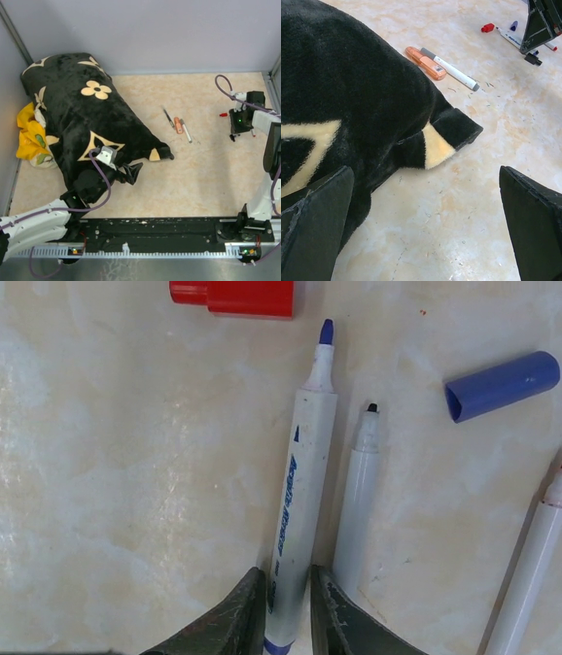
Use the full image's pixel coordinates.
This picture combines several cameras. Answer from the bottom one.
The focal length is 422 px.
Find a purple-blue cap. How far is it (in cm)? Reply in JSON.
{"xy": [502, 385], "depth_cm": 12.4}
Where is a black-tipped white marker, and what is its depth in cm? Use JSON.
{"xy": [359, 499], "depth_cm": 13.8}
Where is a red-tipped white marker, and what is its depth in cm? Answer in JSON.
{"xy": [529, 563], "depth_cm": 14.4}
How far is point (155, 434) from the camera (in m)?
0.14
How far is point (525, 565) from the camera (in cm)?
14.5
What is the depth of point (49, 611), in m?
0.15
